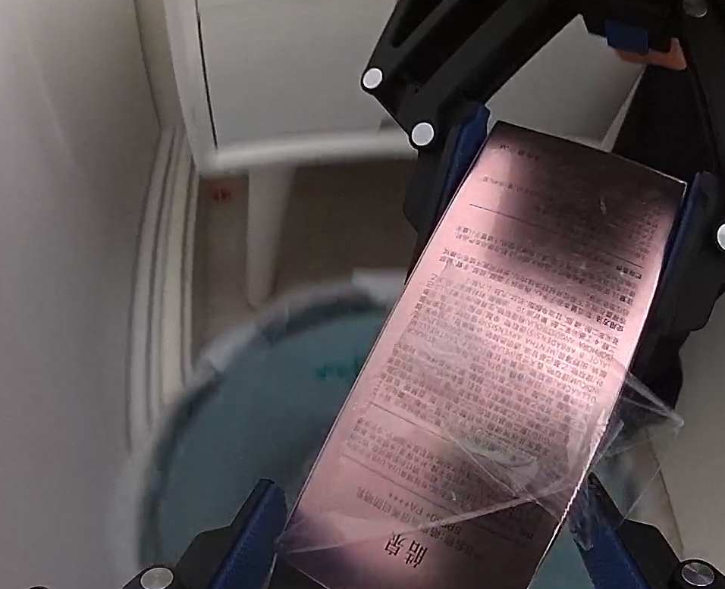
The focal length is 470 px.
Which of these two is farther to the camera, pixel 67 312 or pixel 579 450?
pixel 67 312

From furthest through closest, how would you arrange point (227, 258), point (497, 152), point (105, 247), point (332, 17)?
point (227, 258), point (105, 247), point (332, 17), point (497, 152)

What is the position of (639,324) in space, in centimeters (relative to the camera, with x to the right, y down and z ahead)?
(5.5, 0.4, 8.2)

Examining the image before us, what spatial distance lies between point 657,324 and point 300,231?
65.5 centimetres

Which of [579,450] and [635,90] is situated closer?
[579,450]

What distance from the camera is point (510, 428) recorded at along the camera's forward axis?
0.086m

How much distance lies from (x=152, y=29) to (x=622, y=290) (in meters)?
0.637

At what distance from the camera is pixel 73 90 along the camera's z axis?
1.116 ft

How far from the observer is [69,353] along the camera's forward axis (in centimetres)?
33.1

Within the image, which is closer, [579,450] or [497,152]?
[579,450]

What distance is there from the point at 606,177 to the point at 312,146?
31.3cm

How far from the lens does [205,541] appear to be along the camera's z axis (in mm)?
77

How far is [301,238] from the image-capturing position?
702mm

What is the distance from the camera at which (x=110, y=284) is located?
1.435 feet

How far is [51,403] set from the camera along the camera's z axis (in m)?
0.286

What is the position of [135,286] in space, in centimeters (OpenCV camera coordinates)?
(-27.1, -1.7, 51.3)

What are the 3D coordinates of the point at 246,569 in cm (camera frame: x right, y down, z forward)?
(-2.4, 5.1, 7.6)

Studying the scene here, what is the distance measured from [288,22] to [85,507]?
0.382 m

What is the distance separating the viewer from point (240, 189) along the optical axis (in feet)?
2.414

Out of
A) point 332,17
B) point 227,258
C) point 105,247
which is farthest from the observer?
point 227,258

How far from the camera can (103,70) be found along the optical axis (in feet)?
1.318

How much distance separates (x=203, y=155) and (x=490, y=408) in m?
0.341

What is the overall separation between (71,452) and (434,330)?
1.091ft
